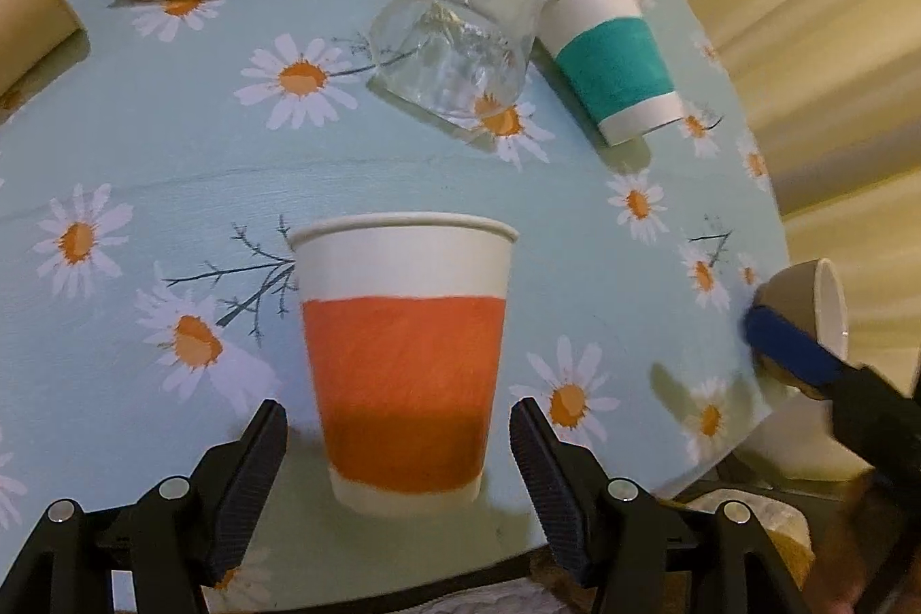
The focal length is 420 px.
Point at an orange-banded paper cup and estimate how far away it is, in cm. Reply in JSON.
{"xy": [400, 292], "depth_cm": 11.3}
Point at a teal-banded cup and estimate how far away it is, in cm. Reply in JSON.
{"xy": [594, 32], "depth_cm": 17.7}
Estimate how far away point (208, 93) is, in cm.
17.2
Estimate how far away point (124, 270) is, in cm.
15.3
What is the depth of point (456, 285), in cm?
11.6
